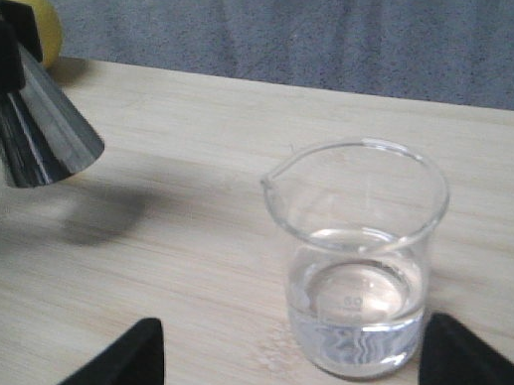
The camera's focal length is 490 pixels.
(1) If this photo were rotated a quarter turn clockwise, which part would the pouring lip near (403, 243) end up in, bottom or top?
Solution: bottom
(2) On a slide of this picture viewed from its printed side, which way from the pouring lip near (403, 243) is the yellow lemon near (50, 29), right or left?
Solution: left
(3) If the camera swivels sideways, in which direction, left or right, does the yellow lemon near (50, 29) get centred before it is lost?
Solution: left
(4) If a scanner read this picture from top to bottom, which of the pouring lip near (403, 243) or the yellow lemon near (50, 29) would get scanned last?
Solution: the pouring lip
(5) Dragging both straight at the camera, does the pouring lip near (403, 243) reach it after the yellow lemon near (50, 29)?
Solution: no
